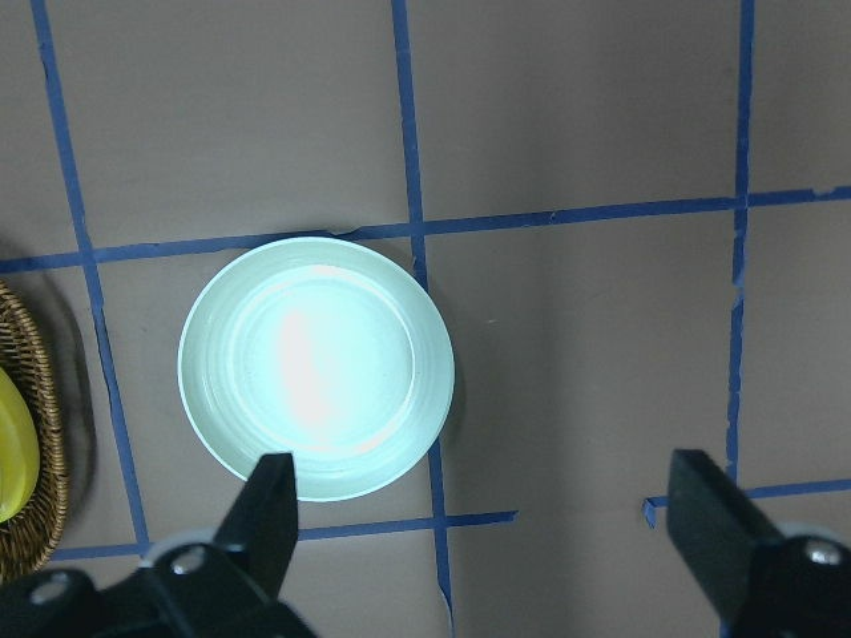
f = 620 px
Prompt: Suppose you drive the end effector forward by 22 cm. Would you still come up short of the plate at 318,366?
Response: Yes.

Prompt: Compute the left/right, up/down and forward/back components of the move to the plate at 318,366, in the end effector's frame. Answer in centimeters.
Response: 10.7 to the left, 6.2 down, 30.0 forward

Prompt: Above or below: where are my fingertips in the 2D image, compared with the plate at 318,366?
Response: Below.

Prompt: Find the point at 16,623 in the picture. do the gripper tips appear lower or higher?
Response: Higher.

